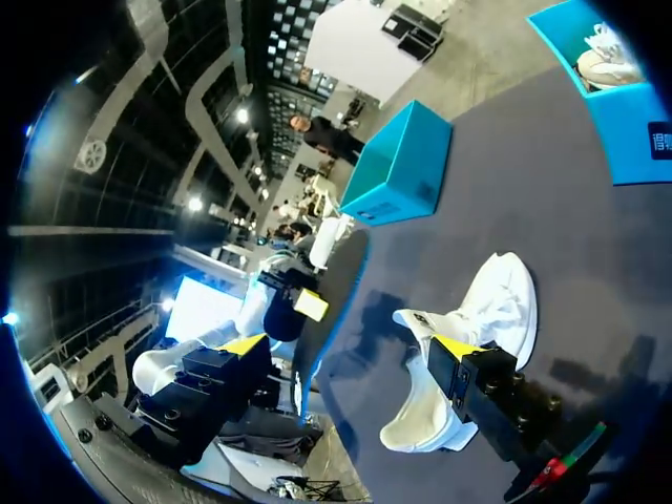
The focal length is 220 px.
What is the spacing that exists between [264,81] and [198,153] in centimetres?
341.1

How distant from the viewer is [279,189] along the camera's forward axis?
6.904 metres

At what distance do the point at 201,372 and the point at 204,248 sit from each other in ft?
25.838

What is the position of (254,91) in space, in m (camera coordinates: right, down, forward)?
(-3.417, -5.914, 5.662)

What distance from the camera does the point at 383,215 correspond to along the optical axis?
0.647 metres

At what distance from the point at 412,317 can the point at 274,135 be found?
8.755m

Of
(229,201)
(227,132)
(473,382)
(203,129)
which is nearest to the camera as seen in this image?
(473,382)

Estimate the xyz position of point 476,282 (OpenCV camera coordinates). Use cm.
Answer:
(16.2, 3.2, 25.2)

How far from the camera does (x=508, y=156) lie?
0.306 metres

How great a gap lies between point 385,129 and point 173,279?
24.797 feet

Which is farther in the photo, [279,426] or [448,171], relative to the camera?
[279,426]

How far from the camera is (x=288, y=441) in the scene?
1961 mm

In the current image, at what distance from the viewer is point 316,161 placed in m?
6.660

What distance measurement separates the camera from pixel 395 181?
1.473 ft

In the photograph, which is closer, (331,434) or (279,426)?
(331,434)

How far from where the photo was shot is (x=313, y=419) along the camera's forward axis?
211.0 cm

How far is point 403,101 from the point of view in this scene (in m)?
3.743

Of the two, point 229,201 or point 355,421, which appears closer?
point 355,421

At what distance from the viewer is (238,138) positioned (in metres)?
6.213

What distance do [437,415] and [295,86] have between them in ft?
27.194

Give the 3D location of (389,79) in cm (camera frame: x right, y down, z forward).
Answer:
(94.2, -438.9, 405.8)

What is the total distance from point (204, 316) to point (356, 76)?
19.675 feet

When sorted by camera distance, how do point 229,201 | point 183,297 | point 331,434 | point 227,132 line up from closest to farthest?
point 183,297
point 331,434
point 227,132
point 229,201
